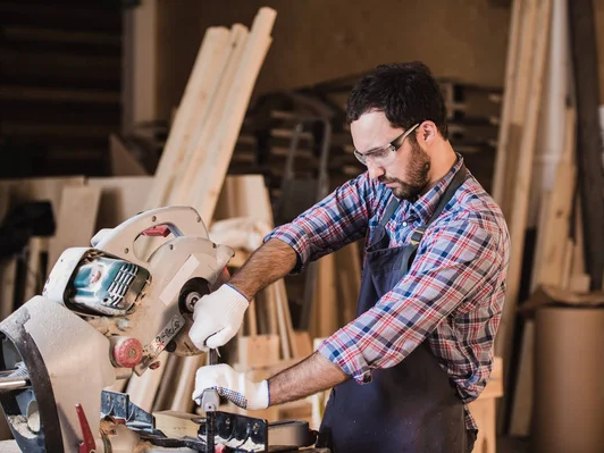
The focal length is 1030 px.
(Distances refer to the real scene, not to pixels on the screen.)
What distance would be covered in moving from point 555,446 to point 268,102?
2.78 metres

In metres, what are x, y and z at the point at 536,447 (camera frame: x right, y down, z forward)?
(1.10, 1.04, 4.85)

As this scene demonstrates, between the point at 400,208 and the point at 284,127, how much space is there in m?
3.91

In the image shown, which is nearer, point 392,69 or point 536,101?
point 392,69

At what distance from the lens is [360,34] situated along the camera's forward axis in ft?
22.0

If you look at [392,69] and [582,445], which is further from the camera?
[582,445]

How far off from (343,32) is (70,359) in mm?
5192

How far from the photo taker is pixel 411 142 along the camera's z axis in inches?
88.9

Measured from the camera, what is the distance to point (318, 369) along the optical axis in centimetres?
209

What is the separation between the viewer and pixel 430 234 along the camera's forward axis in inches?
87.2

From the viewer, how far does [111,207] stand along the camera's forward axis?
17.0 ft

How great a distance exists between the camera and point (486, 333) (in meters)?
2.27

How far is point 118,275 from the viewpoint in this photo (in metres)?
2.00

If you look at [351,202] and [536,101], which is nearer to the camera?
[351,202]

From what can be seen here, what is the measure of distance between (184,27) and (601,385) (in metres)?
4.74

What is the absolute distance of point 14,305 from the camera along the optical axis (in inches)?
214

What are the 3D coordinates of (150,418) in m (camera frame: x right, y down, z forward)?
(-0.33, 0.41, 2.23)

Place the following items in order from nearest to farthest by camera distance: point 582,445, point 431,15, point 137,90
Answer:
point 582,445 < point 431,15 < point 137,90

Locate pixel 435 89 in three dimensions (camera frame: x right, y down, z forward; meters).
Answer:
(0.30, -0.30, 2.29)

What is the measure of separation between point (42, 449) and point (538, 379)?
3.35 m

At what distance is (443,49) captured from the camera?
6.21 metres

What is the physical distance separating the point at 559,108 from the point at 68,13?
4.49 metres

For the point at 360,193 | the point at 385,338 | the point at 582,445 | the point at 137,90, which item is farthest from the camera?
the point at 137,90
